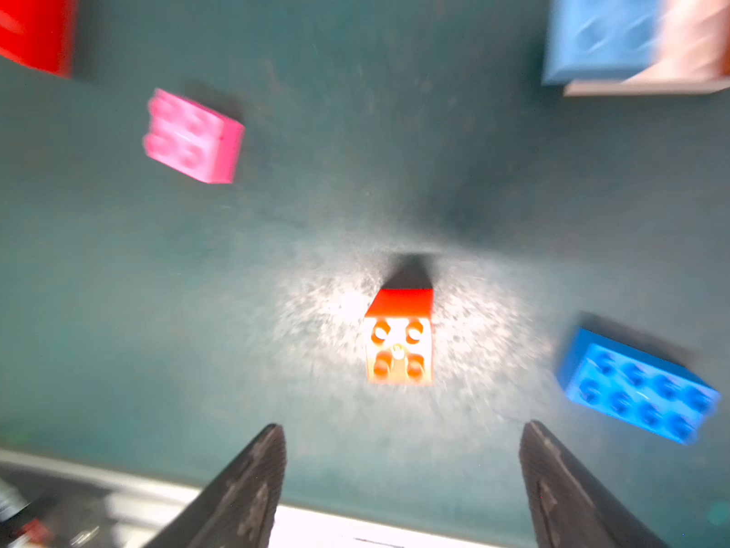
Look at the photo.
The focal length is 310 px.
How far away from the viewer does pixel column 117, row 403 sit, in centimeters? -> 26.3cm
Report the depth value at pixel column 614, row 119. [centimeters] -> 14.0cm
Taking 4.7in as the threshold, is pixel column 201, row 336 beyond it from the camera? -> yes
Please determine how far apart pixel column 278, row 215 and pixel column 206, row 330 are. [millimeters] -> 97mm
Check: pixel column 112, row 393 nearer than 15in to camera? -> yes
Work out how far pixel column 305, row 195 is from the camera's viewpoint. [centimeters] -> 18.7cm
